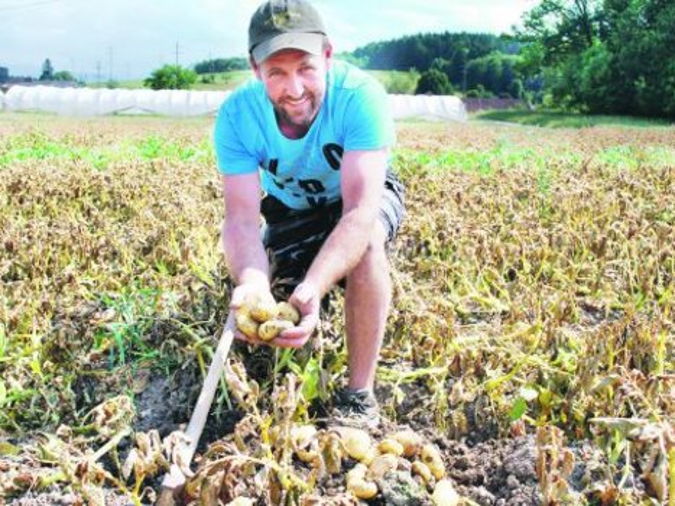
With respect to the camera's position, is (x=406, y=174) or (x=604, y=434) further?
(x=406, y=174)

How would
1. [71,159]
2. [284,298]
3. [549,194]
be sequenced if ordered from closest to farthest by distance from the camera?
[284,298]
[549,194]
[71,159]

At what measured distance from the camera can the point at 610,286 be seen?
3.85 meters

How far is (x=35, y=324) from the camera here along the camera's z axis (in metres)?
3.20

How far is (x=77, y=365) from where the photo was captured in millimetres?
3132

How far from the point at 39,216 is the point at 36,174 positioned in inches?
59.2

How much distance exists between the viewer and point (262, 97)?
3.13 meters

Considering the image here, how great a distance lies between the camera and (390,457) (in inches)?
94.8

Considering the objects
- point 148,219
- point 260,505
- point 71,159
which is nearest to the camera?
point 260,505

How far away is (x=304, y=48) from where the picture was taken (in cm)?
276

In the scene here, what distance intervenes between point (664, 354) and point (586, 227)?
6.56 ft

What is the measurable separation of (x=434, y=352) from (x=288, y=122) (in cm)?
102

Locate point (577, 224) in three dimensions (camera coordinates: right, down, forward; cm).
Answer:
(136, -16, 487)

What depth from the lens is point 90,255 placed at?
13.4ft

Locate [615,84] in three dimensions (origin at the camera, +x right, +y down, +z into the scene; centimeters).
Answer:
(1196, -726, 3714)

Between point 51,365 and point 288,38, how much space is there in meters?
1.41

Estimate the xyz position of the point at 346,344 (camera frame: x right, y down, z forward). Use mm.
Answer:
(31, 335, 3108)

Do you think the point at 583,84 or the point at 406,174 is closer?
the point at 406,174

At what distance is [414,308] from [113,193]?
3.13 meters

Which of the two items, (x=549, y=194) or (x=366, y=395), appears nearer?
(x=366, y=395)

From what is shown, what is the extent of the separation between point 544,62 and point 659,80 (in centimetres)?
1491

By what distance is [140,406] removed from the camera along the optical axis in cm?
301

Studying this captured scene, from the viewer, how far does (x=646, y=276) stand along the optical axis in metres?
3.84
